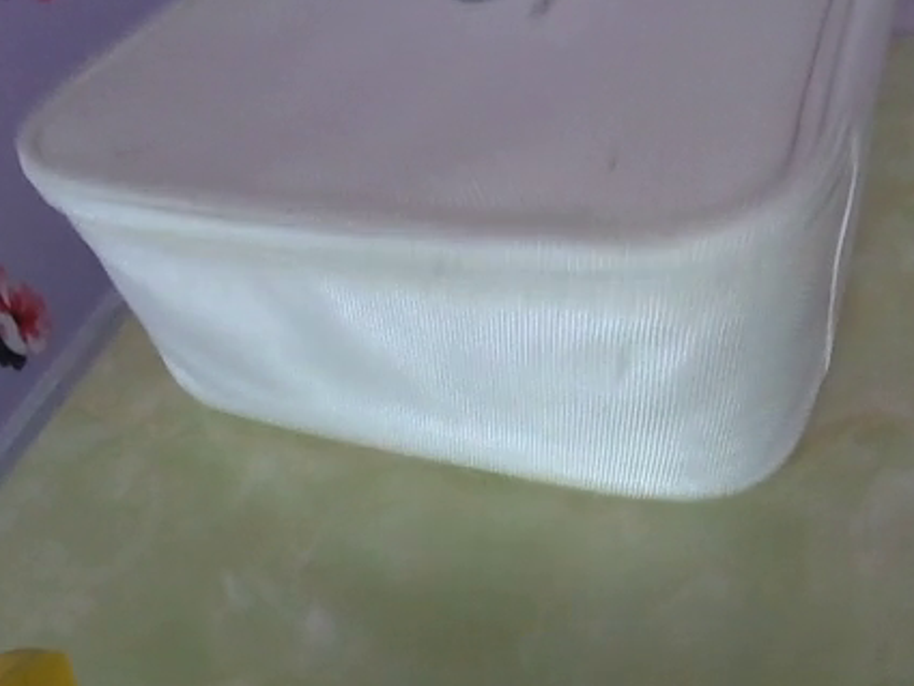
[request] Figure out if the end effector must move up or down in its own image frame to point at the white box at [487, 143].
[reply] up
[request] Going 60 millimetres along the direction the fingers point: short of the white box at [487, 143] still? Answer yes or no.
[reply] yes
